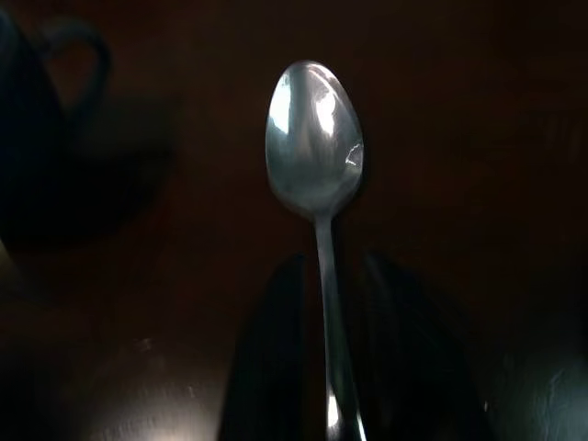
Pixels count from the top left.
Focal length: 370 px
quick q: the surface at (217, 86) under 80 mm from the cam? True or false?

false

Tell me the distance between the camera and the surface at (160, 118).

166 mm

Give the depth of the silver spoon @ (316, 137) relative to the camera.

128 mm

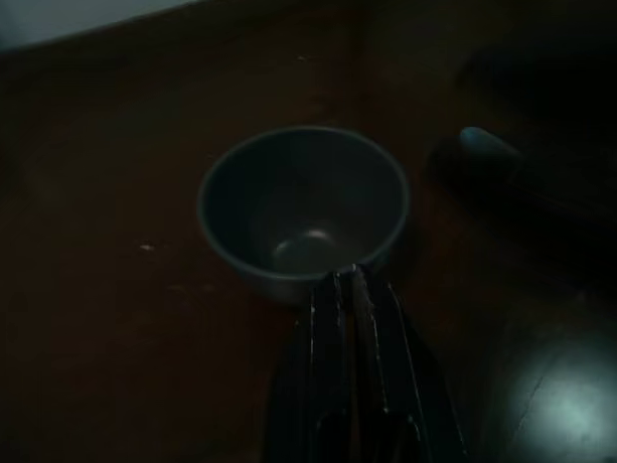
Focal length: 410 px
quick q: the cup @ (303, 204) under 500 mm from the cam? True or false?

true

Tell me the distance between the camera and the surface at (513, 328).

215 mm

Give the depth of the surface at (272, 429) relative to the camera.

66 mm

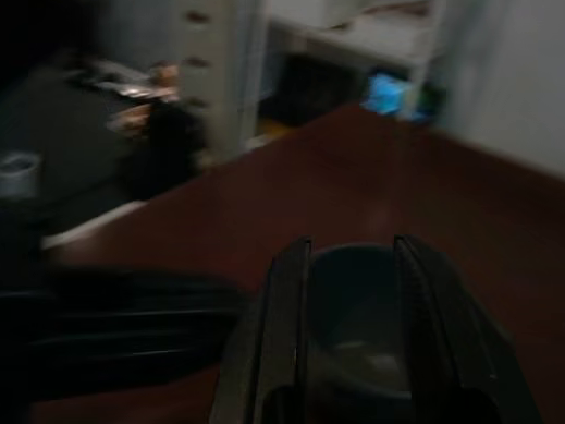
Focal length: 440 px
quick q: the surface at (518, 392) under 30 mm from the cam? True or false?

false

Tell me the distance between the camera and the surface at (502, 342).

72 mm

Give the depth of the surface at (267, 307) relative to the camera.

79 mm

